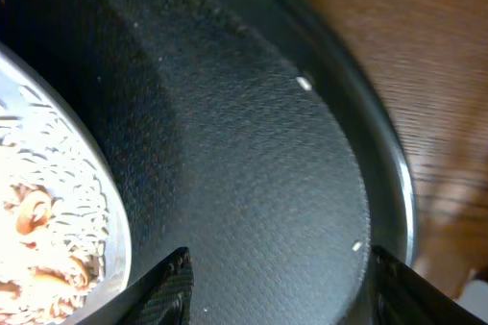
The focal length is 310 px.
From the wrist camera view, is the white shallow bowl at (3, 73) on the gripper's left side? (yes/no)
Yes.

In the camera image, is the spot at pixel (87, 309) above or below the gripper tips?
Below.

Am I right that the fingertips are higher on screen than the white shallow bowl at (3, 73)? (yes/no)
No.

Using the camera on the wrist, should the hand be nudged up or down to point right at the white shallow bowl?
Up.

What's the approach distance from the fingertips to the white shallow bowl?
About 1.0 inches.

